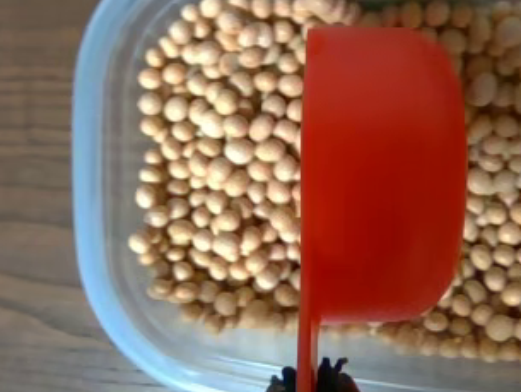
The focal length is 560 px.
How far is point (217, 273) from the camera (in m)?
0.155
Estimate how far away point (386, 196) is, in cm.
9.0
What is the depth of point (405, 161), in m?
0.090
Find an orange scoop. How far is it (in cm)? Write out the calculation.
Pixel: (381, 130)
Endpoints: (301, 226), (462, 229)
Span in the image = √((462 − 301)² + (229 − 226)²) = 161 px
Physical span ≈ 2.7 cm
Distance from the camera = focal length × physical span / span in the image = 560 × 2.7 / 161 = 9.4 cm
